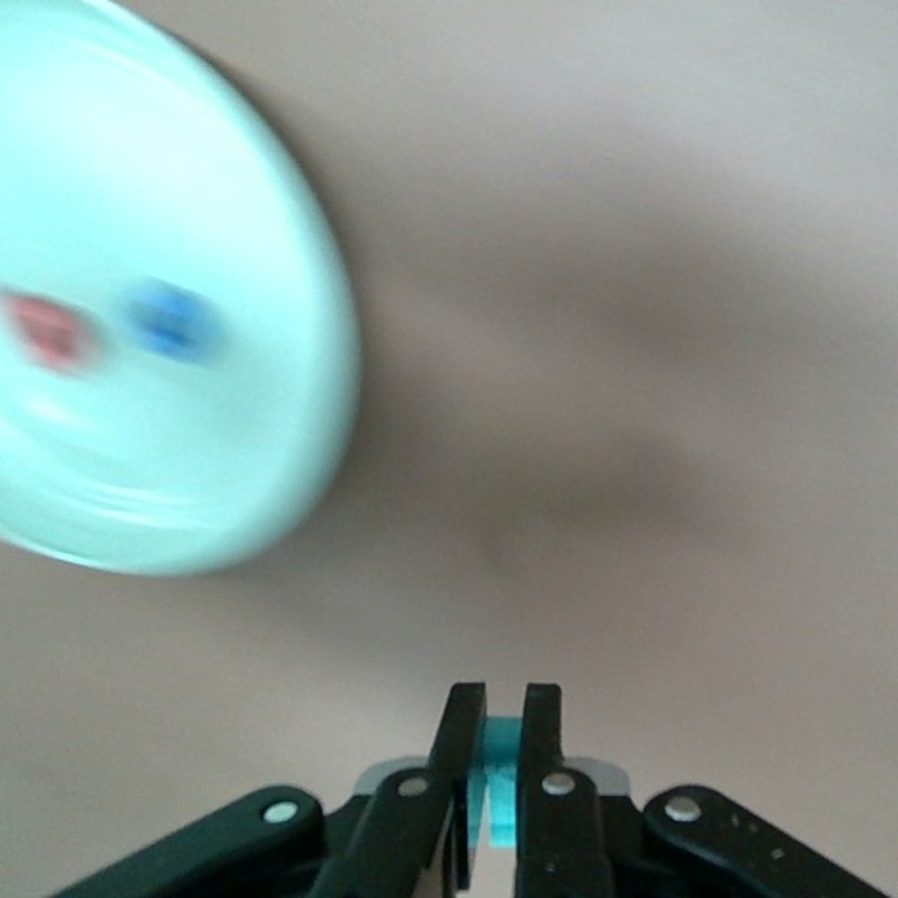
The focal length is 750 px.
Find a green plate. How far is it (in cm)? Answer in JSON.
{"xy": [118, 204], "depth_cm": 24.9}
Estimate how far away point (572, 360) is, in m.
0.252
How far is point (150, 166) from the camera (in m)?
0.242
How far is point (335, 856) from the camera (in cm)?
9.7
